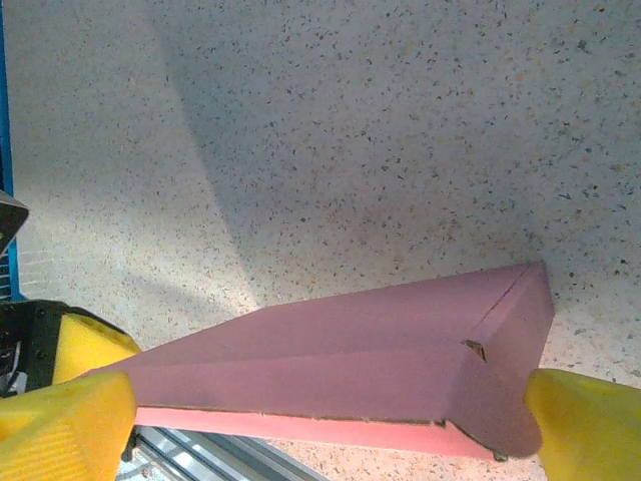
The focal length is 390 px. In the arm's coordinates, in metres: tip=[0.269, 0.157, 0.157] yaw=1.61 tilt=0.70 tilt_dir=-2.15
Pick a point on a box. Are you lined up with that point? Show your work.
Box: pixel (352, 352)
Going straight down, the gripper lands at: (327, 390)
Offset right in the image ≈ -0.002 m
Offset up in the image ≈ 0.005 m
Image right, in the arm's axes = (cos(yaw), sin(yaw)) = (cos(1.61), sin(1.61)) = (-0.039, 0.999)
Image up, in the arm's axes = (-sin(yaw), cos(yaw)) = (-0.999, -0.039)
Move = offset right · image right + offset up · image up = -0.002 · (-0.039, 0.999) + 0.005 · (-0.999, -0.039) = (-0.005, -0.002) m
Target = tip + move = (0.269, 0.157) + (-0.005, -0.002) = (0.264, 0.155) m
Distance to move = √((-0.005)² + (-0.002)²) = 0.005 m
Lined up (within 0.02 m)? 0.005 < 0.02, so yes
